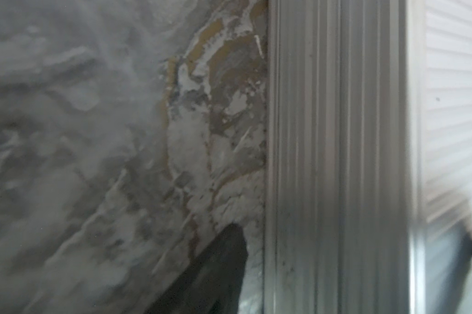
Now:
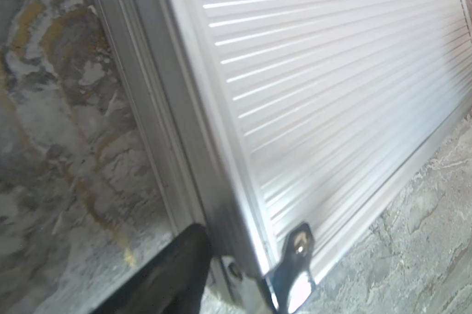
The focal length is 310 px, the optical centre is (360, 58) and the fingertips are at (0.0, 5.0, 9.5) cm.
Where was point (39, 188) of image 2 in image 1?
[158, 217]
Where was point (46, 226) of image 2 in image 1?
[150, 263]
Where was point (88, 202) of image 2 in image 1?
[191, 244]
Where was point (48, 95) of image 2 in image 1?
[197, 117]
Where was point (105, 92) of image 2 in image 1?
[241, 126]
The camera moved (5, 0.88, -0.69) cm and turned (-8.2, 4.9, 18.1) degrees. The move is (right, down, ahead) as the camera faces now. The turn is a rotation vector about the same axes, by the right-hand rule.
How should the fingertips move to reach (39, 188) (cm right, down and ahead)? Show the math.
In image 1: (158, 217)
Lens distortion: small
Without the rotation = (158, 217) rotated by (8.2, -4.9, -18.1) degrees = (188, 228)
Disparity in x = 188 - 39 = 149 px
Pixels from centre = 188 - 360 = -172 px
Depth = (focal length * move right - pixels from centre * move ahead) / disparity = (310 * 5 - (-172) * (-0.69)) / 149 = (1550 - 118.68) / 149 = 1431.32 / 149 = 9.6 cm
Right of the camera: about -10.0 cm
Down from the camera: about 3.8 cm
From the fingertips = (right, down, depth) - fingertips = (-10.0, 3.8, 9.6) - (0.0, 5.0, 9.5) = (-10.0, -1.2, 0.1) cm
Between the fingers? no
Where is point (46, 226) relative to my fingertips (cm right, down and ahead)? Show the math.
In image 1: (150, 263)
Lens distortion: small
Without the rotation = (150, 263) rotated by (8.2, -4.9, -18.1) degrees = (198, 268)
Disparity in x = 198 - 46 = 152 px
Pixels from centre = 198 - 360 = -162 px
Depth = (focal length * move right - pixels from centre * move ahead) / disparity = (310 * 5 - (-162) * (-0.69)) / 152 = (1550 - 111.78) / 152 = 1438.22 / 152 = 9.5 cm
Right of the camera: about -9.6 cm
Down from the camera: about 4.8 cm
From the fingertips = (right, down, depth) - fingertips = (-9.6, 4.8, 9.5) - (0.0, 5.0, 9.5) = (-9.6, -0.2, 0.0) cm
Between the fingers? no
